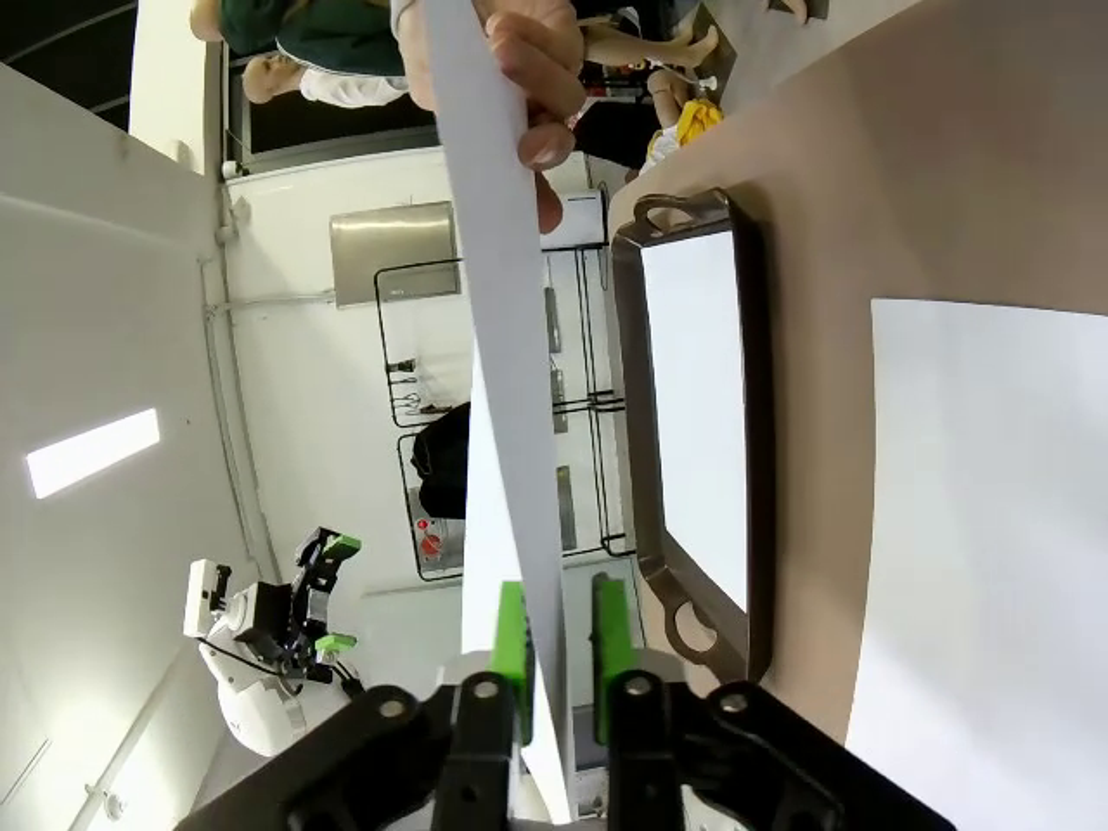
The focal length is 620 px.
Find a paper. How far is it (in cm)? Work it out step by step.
Position in the image: (686, 272)
Opposite edges: (687, 239), (716, 582)
Size in the image = √((716 - 687)² + (582 - 239)²) = 344 px
Physical size ≈ 29.9 cm
Distance = focal length · physical size / size in the image = 620 · 29.9 / 344 = 53.9 cm
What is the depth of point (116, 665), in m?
2.035
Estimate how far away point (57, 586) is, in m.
1.752
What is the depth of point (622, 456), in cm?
442.8
